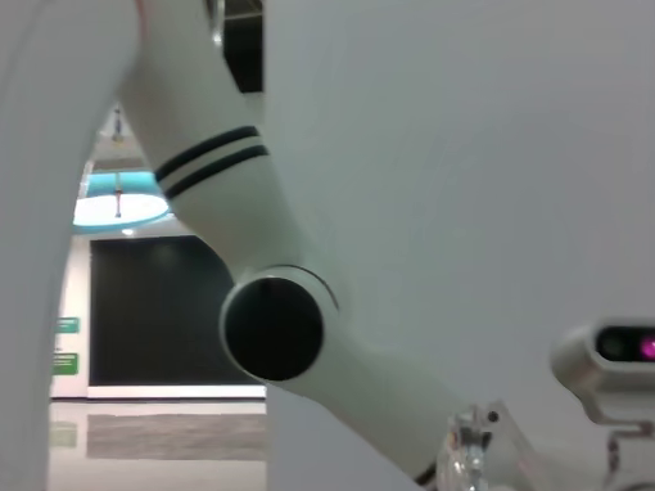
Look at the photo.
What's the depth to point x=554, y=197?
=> 72.6 centimetres
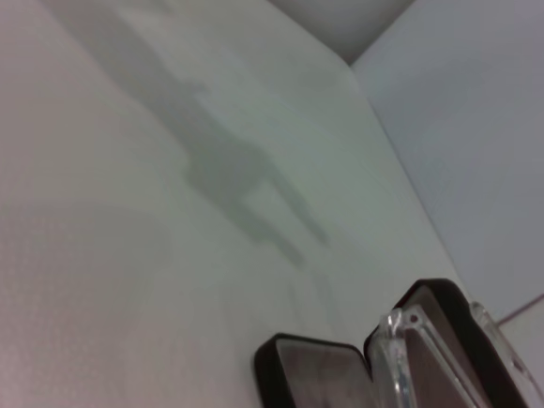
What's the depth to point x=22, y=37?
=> 29.8 centimetres
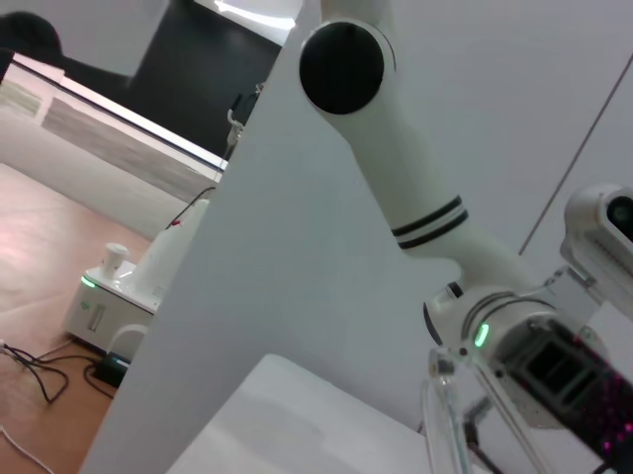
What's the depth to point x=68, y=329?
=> 189.9 centimetres
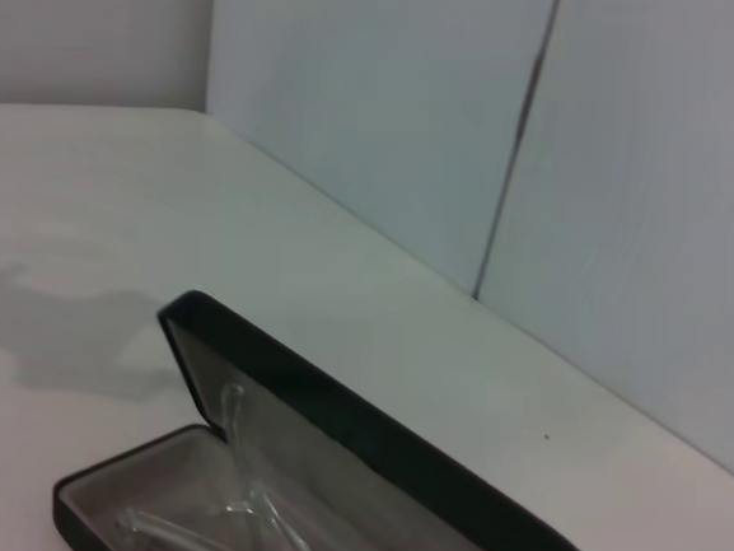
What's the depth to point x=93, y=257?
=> 45.6 centimetres
